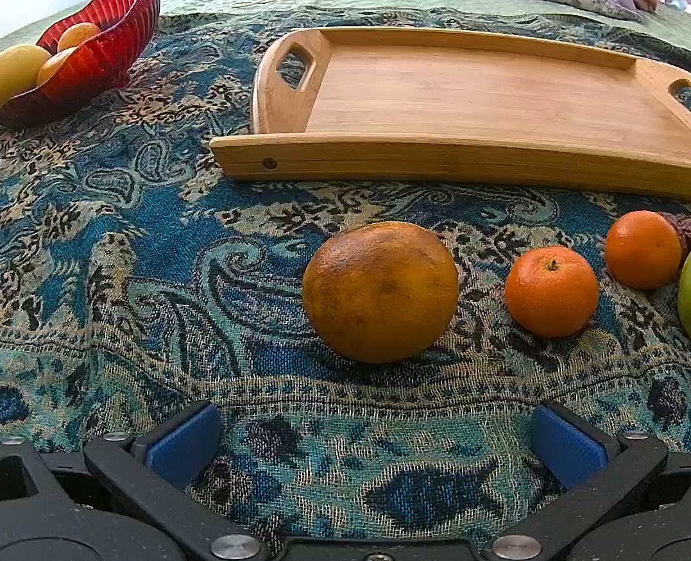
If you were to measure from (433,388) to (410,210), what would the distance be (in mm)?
98

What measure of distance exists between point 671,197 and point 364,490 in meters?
0.236

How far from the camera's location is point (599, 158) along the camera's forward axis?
21.8 cm

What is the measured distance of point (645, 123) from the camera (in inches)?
11.57

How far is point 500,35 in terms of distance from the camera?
1.285 feet

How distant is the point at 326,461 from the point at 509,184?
0.576ft

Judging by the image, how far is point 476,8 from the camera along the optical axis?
650 millimetres

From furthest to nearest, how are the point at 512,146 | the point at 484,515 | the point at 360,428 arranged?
the point at 512,146 → the point at 360,428 → the point at 484,515

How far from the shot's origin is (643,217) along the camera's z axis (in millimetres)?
172

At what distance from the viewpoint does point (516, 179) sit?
0.235 meters

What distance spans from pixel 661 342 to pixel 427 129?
0.598ft

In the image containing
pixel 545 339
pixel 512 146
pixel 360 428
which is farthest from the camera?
pixel 512 146

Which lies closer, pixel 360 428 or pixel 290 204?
pixel 360 428

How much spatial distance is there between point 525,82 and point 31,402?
382 millimetres

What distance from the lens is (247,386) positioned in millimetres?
154

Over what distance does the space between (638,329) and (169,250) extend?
198 millimetres

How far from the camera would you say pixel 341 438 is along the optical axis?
0.137 metres

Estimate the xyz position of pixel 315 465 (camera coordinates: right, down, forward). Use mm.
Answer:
(-9, 53, 131)

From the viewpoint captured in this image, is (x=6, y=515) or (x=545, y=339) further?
(x=545, y=339)

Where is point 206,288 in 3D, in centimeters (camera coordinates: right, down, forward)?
(-5.6, 0.3, 18.7)

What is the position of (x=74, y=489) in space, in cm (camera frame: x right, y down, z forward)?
(-5.7, 4.2, 8.0)

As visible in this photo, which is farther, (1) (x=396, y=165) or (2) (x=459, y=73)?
(2) (x=459, y=73)

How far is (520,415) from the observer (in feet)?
0.461
